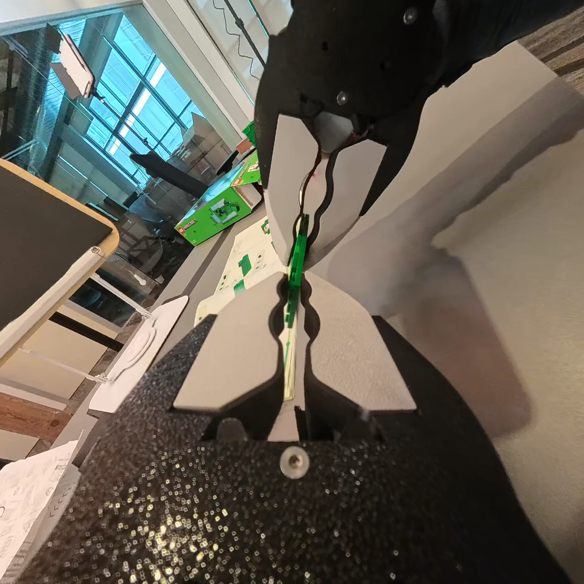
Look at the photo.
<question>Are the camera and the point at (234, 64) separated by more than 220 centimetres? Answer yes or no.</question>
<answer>Yes.</answer>
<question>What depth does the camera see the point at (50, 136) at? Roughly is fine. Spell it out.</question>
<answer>Four hundred eleven centimetres.</answer>
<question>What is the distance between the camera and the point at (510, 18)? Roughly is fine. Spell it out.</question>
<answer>Fifteen centimetres.</answer>
